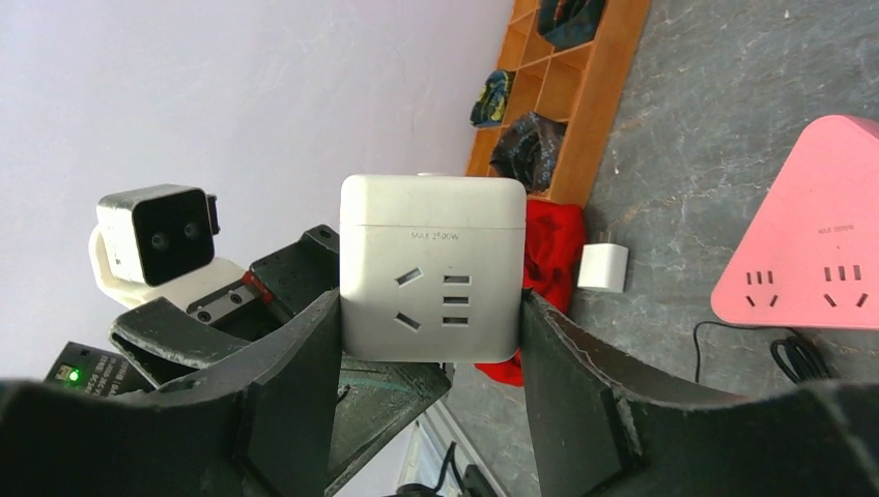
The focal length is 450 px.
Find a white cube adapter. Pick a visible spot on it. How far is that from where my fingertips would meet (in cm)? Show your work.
Where the fingertips would meet: pixel (432, 300), depth ≈ 15.0 cm
White cube adapter: pixel (431, 228), depth ≈ 13.0 cm
Forward = object depth - fingertip depth = 13.0 - 15.0 = -2.0 cm
Right of the fingertips ≈ 0.0 cm
Down from the fingertips ≈ -2.3 cm
Straight-line distance = √(forward² + right² + down²) = √((-2.0)² + 0.0² + (-2.3)²) = 3.0 cm
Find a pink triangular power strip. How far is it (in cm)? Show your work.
Pixel: (800, 274)
Opposite edges: (795, 145), (795, 325)
Span in the image = 325 - 145 = 180 px
Physical span ≈ 10.4 cm
Distance from the camera = focal length · physical span / span in the image = 450 · 10.4 / 180 = 26.0 cm
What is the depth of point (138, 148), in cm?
58.7
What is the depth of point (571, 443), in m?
0.088
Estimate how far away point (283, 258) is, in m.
0.248
